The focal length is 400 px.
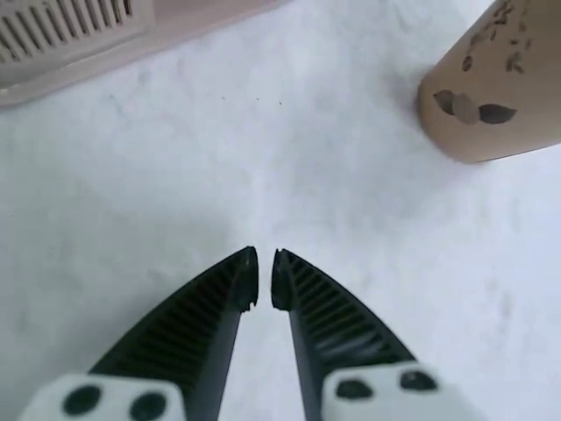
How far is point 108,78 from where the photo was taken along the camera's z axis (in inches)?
6.56

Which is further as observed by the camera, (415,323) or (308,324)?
(415,323)

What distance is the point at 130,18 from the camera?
0.160 meters

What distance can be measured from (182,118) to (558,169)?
0.202 meters

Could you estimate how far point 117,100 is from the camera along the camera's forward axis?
16.7 cm

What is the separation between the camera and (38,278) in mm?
146

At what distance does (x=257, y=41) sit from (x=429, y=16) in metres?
0.100

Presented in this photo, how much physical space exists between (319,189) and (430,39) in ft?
0.353

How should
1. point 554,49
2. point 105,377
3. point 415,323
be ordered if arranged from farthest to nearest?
point 415,323 → point 554,49 → point 105,377

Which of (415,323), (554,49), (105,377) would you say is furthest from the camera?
(415,323)

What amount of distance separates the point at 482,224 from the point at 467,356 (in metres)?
0.064

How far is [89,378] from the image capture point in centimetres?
7.8

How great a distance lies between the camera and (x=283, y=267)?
123 mm

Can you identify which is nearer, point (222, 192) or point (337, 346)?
point (337, 346)

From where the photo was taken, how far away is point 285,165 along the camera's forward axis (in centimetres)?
18.2

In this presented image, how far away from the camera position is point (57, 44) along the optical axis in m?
0.151

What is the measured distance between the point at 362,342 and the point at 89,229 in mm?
113

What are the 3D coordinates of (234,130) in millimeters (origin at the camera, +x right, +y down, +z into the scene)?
(-18, -33, 179)

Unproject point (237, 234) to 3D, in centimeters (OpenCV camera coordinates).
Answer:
(-1.6, 1.3, 17.0)

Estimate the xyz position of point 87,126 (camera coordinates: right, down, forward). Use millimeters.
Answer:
(-76, -31, 161)

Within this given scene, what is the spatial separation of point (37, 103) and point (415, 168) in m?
0.170

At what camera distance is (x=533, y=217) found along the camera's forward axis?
210mm

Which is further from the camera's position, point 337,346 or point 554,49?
point 554,49
